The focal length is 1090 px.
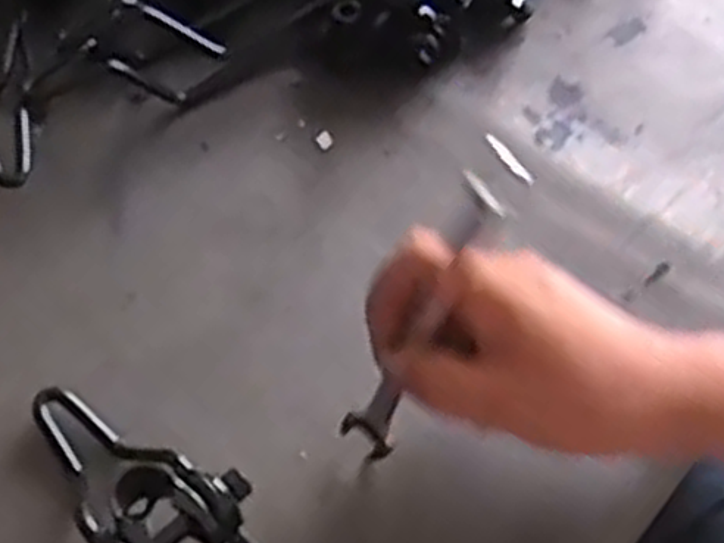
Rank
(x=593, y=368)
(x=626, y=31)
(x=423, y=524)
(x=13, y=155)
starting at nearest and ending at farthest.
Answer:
(x=593, y=368)
(x=423, y=524)
(x=13, y=155)
(x=626, y=31)

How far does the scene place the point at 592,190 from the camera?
584 mm

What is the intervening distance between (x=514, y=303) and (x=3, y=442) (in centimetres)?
24.2

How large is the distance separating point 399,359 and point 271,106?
0.733 ft

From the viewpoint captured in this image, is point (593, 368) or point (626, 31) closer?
point (593, 368)

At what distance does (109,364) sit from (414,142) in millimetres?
206

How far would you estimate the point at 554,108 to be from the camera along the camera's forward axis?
0.622m

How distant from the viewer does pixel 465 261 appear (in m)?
0.425

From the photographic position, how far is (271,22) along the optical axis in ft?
2.087

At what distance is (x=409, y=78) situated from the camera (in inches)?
24.37

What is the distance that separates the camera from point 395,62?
62.0cm

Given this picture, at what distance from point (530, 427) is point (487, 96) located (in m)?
0.249

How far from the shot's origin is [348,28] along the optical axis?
0.621 meters

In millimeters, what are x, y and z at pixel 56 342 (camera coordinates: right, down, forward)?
(-146, 34, 521)

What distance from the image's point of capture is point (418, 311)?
434mm

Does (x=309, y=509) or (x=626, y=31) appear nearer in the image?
(x=309, y=509)

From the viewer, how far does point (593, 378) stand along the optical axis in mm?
419

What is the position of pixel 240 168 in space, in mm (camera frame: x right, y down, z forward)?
(-65, -55, 588)

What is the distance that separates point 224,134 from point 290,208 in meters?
0.062

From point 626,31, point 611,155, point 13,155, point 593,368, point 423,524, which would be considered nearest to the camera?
point 593,368

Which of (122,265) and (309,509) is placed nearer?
(309,509)

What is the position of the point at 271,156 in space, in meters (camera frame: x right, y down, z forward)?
(-0.049, -0.062, 0.593)

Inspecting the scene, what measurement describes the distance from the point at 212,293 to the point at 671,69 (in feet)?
0.981
